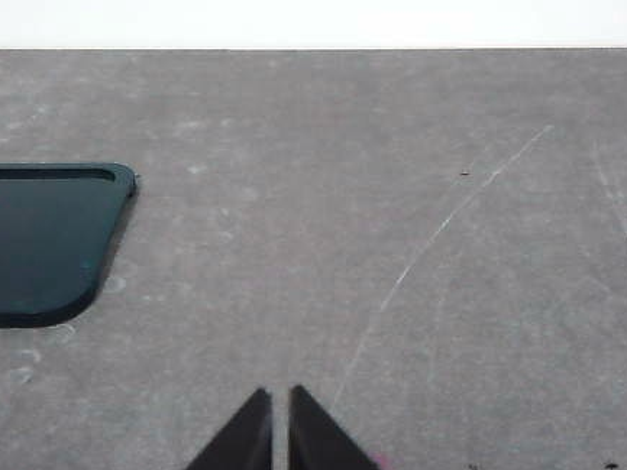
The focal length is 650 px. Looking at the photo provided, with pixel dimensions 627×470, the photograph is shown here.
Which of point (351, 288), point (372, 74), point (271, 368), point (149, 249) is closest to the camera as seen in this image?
point (271, 368)

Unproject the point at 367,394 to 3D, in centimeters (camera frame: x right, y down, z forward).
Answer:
(2.3, 6.8, 27.8)

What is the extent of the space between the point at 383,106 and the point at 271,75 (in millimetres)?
121

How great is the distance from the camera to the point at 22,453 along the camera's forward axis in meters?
0.25

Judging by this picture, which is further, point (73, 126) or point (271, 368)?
point (73, 126)

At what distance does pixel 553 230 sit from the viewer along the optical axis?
396mm

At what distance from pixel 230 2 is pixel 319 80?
13.3 centimetres

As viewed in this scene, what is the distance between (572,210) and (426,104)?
0.19 meters

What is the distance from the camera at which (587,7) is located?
2.239 ft

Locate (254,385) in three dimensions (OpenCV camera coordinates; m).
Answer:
(-0.026, 0.066, 0.281)

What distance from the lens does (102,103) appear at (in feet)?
1.80

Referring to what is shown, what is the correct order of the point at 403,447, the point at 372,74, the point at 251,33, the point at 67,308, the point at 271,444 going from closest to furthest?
the point at 271,444 < the point at 403,447 < the point at 67,308 < the point at 372,74 < the point at 251,33

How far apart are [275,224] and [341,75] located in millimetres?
272

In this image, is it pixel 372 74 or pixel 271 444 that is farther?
pixel 372 74

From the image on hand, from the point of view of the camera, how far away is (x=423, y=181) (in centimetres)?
44.6

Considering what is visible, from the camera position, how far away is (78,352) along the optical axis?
29.4 cm

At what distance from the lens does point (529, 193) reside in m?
0.44

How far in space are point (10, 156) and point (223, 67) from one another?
24.1 centimetres

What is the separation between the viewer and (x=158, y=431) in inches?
10.11

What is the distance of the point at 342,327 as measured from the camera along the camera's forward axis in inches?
12.41

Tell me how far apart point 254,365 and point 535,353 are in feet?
0.42

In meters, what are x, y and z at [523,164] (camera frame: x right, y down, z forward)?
(0.147, -0.050, 0.472)
